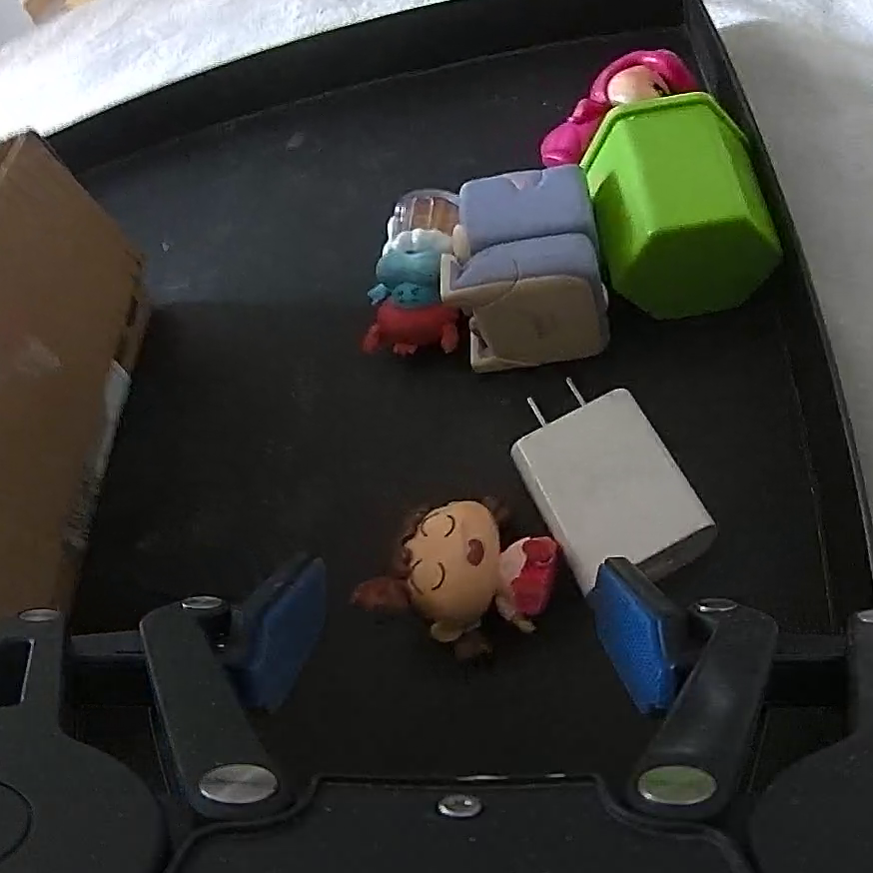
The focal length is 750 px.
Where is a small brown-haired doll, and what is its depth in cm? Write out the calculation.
Location: (447, 572)
Edge pixels: (361, 606), (508, 568)
Span in pixels = sqrt((508 - 361)**2 + (606 - 568)**2) = 152 px
Real span ~ 3.4 cm
Distance = focal length * real span / span in pixels = 750 * 3.4 / 152 = 16.8 cm
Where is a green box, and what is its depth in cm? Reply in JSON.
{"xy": [680, 208], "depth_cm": 17.8}
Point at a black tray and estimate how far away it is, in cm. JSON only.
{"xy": [259, 176], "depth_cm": 30.0}
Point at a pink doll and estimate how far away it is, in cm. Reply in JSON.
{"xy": [652, 72], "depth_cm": 22.3}
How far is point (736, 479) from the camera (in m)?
0.176
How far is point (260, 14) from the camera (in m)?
0.438
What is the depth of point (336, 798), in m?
0.055
